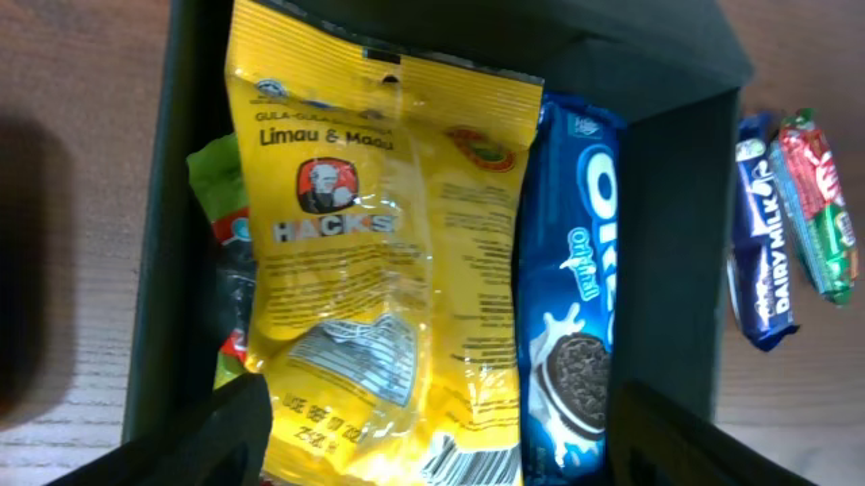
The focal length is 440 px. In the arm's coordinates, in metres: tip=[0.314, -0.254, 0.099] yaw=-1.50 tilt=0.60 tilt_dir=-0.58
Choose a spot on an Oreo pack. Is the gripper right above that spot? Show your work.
Oreo pack: at (569, 209)
Going straight down, the gripper lands at: (340, 321)
Offset right in the picture ≈ 0.091 m
Offset up in the picture ≈ 0.051 m
Picture right, in the arm's axes = (cos(yaw), sin(yaw)) = (cos(-1.50), sin(-1.50)) = (0.071, -0.997)
Picture up, in the arm's axes = (-sin(yaw), cos(yaw)) = (0.997, 0.071)
Move = offset right × picture right + offset up × picture up = 0.091 × (0.071, -0.997) + 0.051 × (0.997, 0.071) = (0.057, -0.087) m
New position = tip + move = (0.314, -0.254) + (0.057, -0.087) = (0.371, -0.341) m
Length of the move = √(0.057² + (-0.087)²) = 0.104 m
Lined up (within 0.02 m)? 0.104 ≥ 0.02, so no
